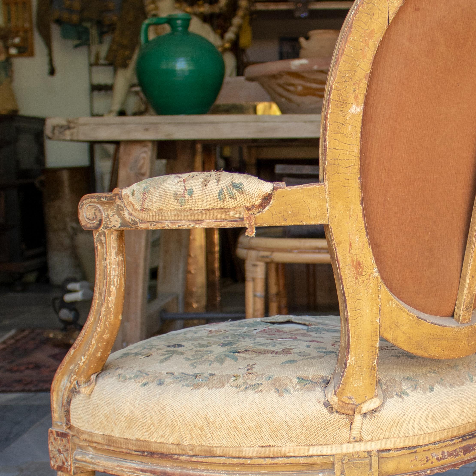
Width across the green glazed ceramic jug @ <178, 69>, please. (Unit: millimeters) approximately 269 mm
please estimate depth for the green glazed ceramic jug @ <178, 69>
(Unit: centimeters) approximately 335.9 cm
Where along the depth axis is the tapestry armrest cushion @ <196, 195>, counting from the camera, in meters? approximately 1.604 m
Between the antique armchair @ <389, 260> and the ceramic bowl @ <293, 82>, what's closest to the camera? the antique armchair
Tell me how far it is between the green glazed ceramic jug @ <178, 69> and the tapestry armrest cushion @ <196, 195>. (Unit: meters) approximately 1.840 m
